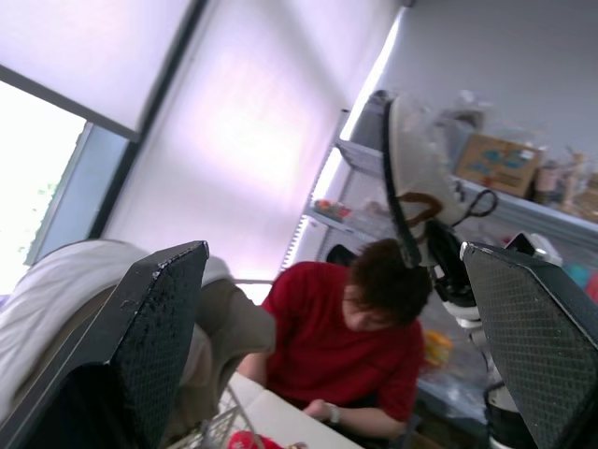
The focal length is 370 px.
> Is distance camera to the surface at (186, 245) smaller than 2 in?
No.
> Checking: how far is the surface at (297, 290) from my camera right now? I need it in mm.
About 1049 mm.
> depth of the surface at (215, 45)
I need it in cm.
About 118.3 cm.
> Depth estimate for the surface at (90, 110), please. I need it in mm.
About 932 mm.
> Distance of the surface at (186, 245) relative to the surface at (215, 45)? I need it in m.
About 1.259 m.
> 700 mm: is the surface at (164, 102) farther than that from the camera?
Yes.
